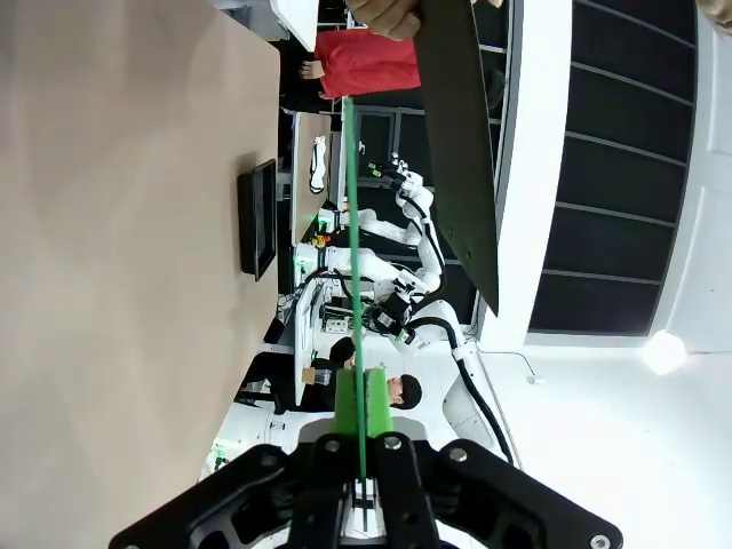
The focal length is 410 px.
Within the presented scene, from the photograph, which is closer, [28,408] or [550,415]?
[28,408]

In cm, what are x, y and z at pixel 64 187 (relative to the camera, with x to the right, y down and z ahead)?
(-20.3, -6.3, 22.3)

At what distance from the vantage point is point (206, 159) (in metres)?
0.475

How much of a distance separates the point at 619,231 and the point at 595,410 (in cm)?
229.1

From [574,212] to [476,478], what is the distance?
521.0 cm

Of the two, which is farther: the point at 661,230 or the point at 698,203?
the point at 661,230

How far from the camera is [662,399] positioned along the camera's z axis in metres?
4.017

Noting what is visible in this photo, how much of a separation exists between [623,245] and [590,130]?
1.599 m

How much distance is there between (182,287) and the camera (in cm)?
44.1

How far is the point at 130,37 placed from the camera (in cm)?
26.2

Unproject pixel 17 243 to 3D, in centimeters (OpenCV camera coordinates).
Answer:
(-20.6, -2.2, 18.2)

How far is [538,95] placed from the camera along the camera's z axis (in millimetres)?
3853

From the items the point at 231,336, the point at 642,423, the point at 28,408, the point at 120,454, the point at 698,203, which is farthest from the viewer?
the point at 698,203

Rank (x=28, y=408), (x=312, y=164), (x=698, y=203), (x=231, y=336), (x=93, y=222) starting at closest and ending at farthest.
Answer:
(x=28, y=408), (x=93, y=222), (x=231, y=336), (x=312, y=164), (x=698, y=203)

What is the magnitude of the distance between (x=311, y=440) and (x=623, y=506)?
4.039m

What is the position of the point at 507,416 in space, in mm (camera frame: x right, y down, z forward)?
(1468, 1410, 3972)

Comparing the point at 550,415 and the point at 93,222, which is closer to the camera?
the point at 93,222

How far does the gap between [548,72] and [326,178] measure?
9.535 ft

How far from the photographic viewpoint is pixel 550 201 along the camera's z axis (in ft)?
14.206

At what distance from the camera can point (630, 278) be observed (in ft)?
16.090

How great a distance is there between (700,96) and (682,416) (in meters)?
4.102

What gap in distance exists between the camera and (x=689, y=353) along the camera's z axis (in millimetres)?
4269

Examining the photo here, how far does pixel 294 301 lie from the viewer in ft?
6.701
